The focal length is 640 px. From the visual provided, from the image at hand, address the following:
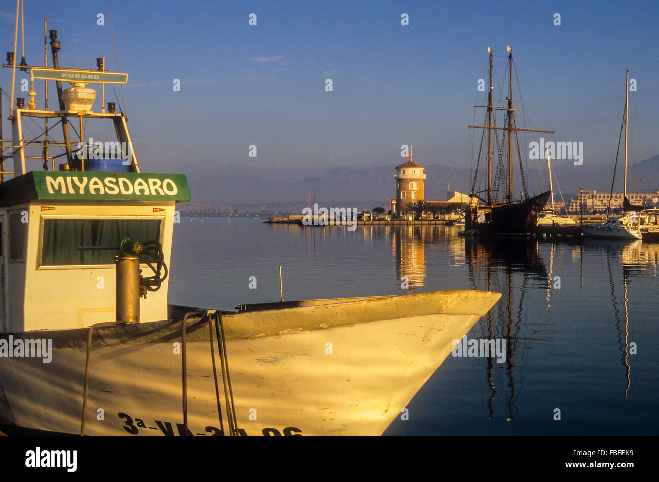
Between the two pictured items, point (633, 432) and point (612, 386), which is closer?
point (633, 432)

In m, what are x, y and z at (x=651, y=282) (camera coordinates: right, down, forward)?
(16.50, 2.12, 32.69)

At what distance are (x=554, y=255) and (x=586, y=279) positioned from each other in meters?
21.6

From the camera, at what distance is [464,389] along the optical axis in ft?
43.5

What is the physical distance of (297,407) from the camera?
7871 millimetres

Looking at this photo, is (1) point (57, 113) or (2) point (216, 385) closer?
(2) point (216, 385)

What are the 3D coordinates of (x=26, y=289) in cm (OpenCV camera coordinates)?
(-447, 71, 942)

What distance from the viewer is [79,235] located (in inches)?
375

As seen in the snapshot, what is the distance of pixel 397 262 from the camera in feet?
167

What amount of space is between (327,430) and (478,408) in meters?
4.93

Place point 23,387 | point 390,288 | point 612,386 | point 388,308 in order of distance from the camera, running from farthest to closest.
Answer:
point 390,288
point 612,386
point 23,387
point 388,308

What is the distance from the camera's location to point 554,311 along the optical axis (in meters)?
23.5

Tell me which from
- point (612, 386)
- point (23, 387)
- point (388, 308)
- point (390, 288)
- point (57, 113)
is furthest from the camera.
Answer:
point (390, 288)

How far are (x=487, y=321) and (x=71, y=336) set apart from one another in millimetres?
16031

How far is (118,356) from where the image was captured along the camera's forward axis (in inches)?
310

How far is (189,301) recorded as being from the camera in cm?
2848

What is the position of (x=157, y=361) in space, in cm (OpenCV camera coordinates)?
(-209, 147, 775)

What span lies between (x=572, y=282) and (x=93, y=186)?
2908 cm

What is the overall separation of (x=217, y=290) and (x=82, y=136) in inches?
859

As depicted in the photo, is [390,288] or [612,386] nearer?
[612,386]

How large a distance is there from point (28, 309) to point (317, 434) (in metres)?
4.77

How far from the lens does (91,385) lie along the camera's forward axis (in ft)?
26.9

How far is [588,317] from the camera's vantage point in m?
22.1
